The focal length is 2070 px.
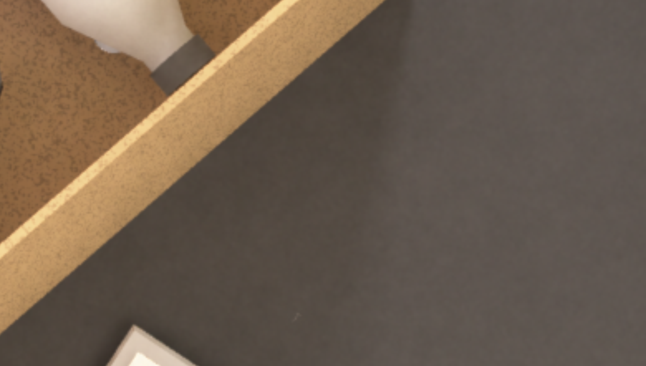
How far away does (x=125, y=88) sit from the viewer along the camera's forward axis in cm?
100.0

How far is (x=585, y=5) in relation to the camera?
100.5 cm

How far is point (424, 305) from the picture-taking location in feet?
3.25

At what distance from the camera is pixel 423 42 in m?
1.00
